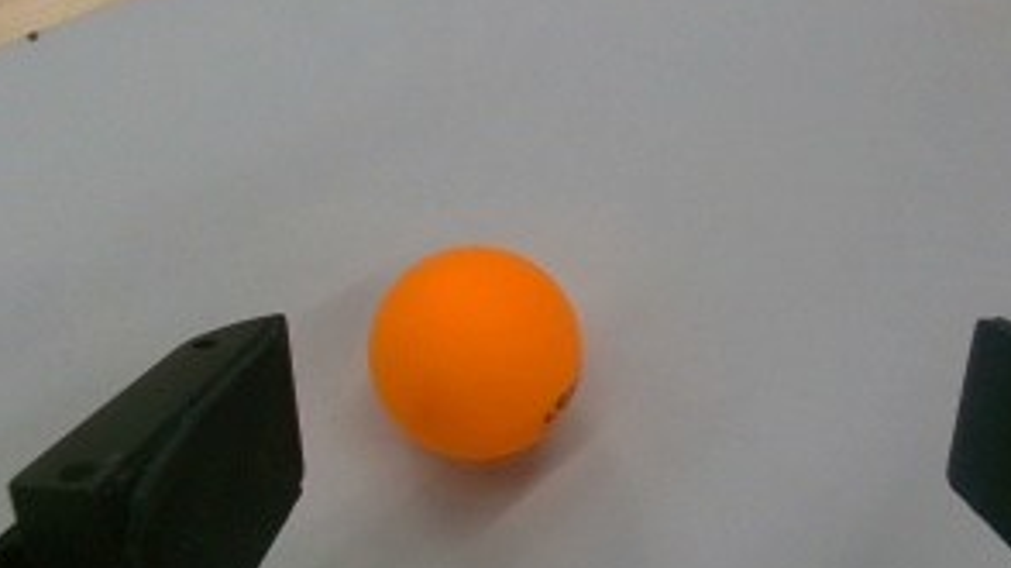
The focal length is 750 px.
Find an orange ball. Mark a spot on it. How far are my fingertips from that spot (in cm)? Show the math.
Where the fingertips would meet: pixel (613, 354), depth ≈ 11.2 cm
Orange ball: pixel (472, 335), depth ≈ 12.9 cm
Forward = object depth - fingertip depth = 12.9 - 11.2 = 1.7 cm
Right of the fingertips ≈ -2.3 cm
Down from the fingertips ≈ -0.3 cm
Distance = sqrt(forward^2 + right^2 + down^2) = sqrt(1.7^2 + (-2.3)^2 + (-0.3)^2) = 2.9 cm
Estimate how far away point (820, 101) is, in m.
0.229
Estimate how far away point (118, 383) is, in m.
0.151
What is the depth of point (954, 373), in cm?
18.6
